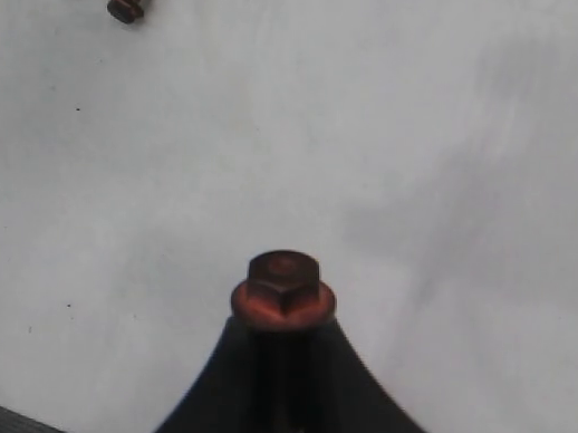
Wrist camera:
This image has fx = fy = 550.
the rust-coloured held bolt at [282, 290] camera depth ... 10.0 centimeters
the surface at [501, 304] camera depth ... 29.7 centimeters
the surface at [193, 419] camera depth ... 8.0 centimeters
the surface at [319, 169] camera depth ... 29.8 centimeters
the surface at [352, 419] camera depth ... 8.2 centimeters
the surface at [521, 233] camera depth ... 29.8 centimeters
